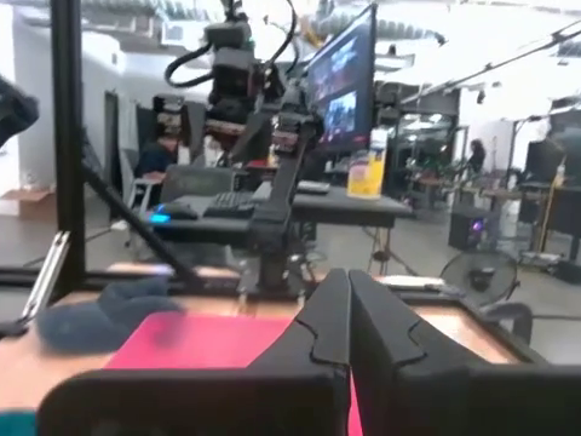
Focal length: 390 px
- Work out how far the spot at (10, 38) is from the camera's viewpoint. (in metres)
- Depth: 4.429 m.
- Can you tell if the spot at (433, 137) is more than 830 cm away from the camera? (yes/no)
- no
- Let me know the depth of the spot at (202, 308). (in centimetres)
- Depth: 68.2 cm.
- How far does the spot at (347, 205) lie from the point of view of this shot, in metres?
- Around 1.106 m.
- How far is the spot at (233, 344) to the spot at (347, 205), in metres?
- approx 0.679 m
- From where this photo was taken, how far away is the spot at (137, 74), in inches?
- About 186.8 in.
